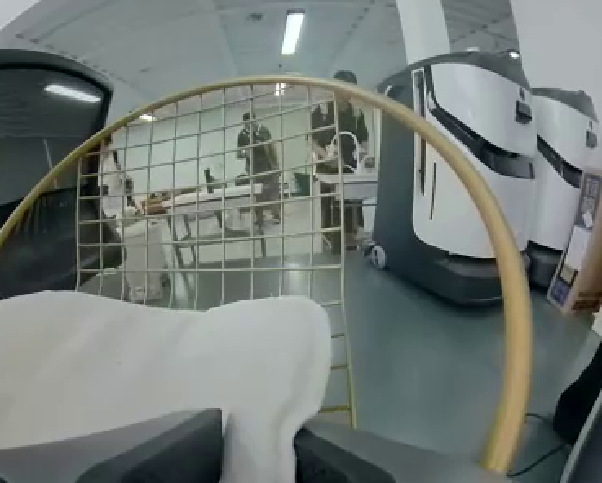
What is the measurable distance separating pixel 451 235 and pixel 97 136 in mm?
1190

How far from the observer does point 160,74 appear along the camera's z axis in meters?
3.608

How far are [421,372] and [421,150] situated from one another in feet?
2.974

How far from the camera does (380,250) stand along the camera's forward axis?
1.428m

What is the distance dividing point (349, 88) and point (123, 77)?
497.9 cm

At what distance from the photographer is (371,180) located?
6.357 ft

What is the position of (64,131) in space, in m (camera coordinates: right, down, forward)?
(-0.580, -0.328, 0.454)

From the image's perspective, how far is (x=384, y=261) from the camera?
4.619 ft

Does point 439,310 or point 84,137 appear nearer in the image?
point 84,137

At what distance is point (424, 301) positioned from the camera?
1097 millimetres

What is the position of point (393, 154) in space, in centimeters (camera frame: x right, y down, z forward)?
(47.6, -44.7, 127.8)

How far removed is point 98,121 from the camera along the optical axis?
1.886ft

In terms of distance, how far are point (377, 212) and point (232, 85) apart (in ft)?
4.100

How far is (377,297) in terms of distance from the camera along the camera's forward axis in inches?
45.63

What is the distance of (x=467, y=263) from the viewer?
0.985 m

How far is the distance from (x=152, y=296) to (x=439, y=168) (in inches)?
59.50

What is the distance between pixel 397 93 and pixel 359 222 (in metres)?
1.202

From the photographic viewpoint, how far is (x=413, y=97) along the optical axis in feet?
3.544

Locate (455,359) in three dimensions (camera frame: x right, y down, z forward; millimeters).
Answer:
(526, 355, 718)
